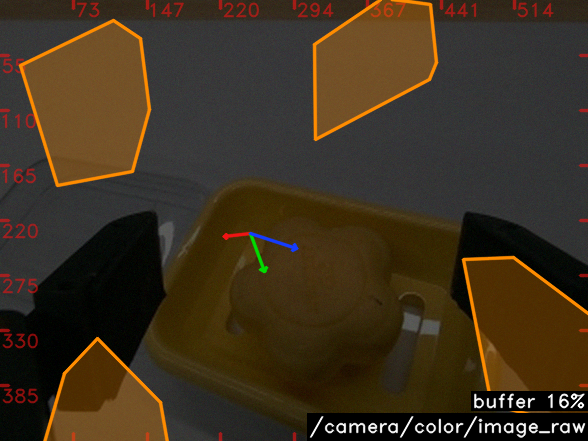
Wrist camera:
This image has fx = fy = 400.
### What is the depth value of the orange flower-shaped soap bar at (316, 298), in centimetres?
14.0 centimetres

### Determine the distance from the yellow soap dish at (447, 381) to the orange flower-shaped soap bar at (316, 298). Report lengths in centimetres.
6.2 centimetres

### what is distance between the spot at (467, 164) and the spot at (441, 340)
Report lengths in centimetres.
10.5 centimetres

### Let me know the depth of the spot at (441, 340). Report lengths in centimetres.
16.5 centimetres

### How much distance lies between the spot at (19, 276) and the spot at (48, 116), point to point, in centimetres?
14.2 centimetres

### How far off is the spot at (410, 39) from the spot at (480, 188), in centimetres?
13.8 centimetres

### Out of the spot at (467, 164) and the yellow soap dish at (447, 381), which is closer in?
The yellow soap dish at (447, 381)

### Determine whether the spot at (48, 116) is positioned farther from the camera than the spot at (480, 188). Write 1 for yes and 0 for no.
1

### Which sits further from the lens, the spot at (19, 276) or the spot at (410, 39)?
The spot at (410, 39)

